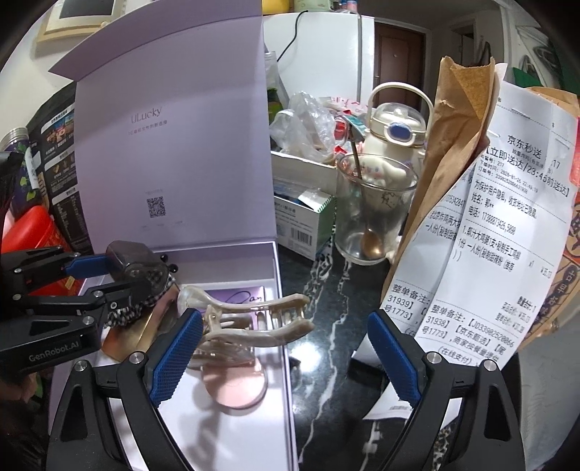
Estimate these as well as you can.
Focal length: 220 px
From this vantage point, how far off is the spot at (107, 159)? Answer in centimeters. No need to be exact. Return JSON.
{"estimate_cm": 16}

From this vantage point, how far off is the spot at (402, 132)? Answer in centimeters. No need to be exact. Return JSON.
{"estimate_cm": 22}

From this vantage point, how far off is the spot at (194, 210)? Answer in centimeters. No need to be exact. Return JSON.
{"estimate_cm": 19}

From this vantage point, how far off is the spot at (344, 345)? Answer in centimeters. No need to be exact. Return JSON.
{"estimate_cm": 19}

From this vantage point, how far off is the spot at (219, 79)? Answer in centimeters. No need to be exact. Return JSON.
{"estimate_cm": 14}

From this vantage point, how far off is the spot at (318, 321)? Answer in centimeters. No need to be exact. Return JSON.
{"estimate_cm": 21}

